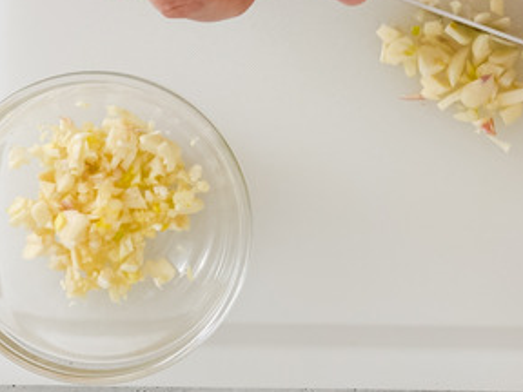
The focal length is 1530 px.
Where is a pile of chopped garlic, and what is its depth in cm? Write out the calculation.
Location: (106, 202)
Endpoints: (51, 267), (162, 135)
Size in pixels = sqrt((162 - 51)^2 + (267 - 135)^2) = 172 px
True size ≈ 6.1 cm
Depth = focal length * true size / size in pixels = 1530 * 6.1 / 172 = 54.3 cm
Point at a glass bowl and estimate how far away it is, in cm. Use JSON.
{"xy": [40, 291], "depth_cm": 56.8}
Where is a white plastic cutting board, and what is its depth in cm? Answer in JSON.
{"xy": [307, 71], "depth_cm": 57.1}
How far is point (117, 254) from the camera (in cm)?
54.1
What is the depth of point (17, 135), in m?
0.57
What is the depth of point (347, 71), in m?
0.57
